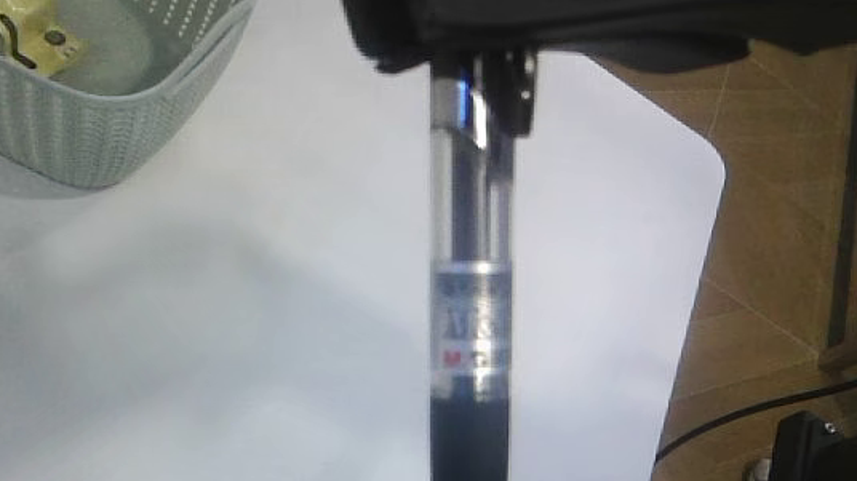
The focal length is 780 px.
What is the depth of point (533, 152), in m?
0.57
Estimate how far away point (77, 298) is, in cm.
39.0
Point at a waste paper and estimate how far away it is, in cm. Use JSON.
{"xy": [18, 11], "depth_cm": 43.1}
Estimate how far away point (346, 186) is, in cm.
48.8
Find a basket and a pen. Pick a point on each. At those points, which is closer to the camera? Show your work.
Basket: pixel (99, 125), depth ≈ 35.8 cm
Pen: pixel (469, 467), depth ≈ 10.1 cm
Depths: 10.1 < 35.8
Closer: pen
